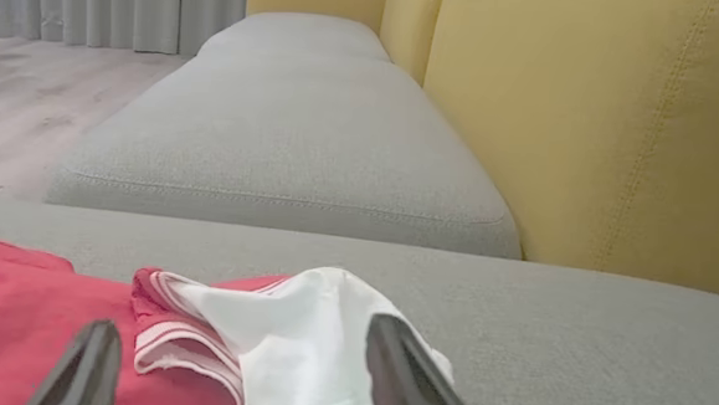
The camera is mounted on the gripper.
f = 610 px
[request] What's the range from the camera to the spot at [314, 404]? Measure in cm. Don't use digits.
[reply] Twenty-two centimetres
[request] How far is the spot at [291, 93] from where the picture was taken? Measure in cm. Don't use digits.
[reply] One hundred two centimetres
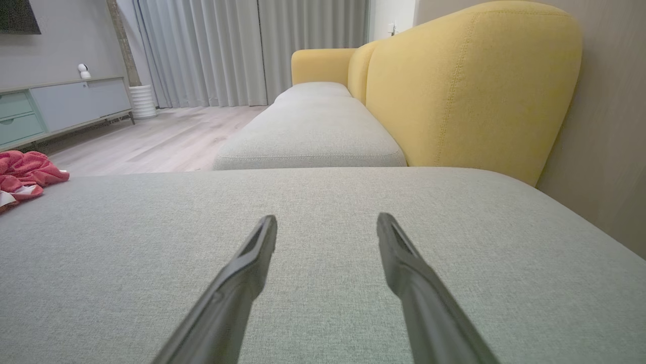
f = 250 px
[request] What's the range from the camera to the spot at [415, 257]? Measure in cm. Don't use digits.
[reply] Eight centimetres
[request] How far is the spot at [478, 272] from where the picture was taken? Measure in cm. Don't use digits.
[reply] Twenty-four centimetres
